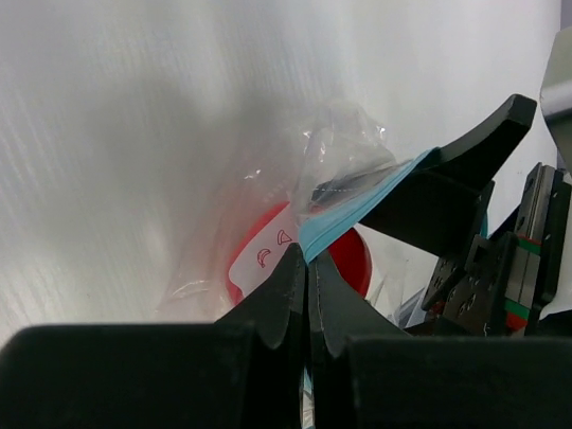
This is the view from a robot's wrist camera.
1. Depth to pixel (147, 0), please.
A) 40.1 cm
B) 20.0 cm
B
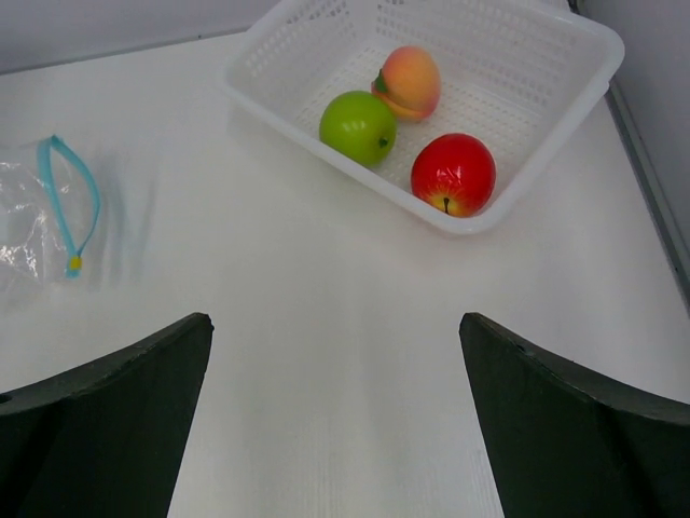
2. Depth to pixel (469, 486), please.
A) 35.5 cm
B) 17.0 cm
A
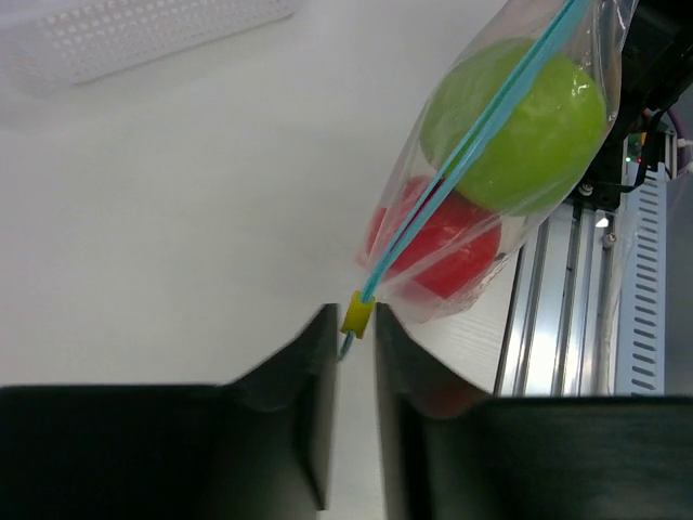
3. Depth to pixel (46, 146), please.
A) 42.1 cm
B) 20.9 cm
A
